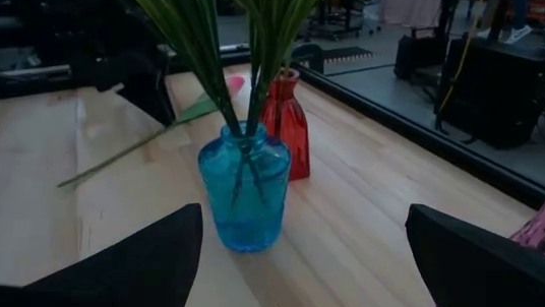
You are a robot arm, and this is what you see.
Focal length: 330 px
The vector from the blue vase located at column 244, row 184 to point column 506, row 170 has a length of 27.8 centimetres.
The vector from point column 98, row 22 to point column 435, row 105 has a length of 242.2 centimetres.
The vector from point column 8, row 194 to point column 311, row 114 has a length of 37.7 centimetres.
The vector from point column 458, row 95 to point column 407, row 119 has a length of 204.7 centimetres.
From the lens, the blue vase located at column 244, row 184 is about 23.7 centimetres away.
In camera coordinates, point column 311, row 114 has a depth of 49.7 centimetres.
